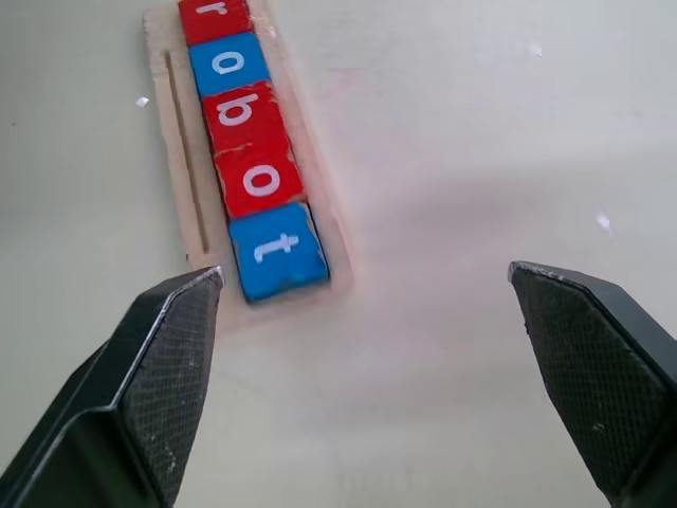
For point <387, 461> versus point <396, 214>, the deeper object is point <396, 214>.
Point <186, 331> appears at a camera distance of 3 inches.
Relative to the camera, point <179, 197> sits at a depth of 7 inches.
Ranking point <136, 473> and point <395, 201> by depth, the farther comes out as point <395, 201>.
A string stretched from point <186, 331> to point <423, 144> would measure 6 inches.
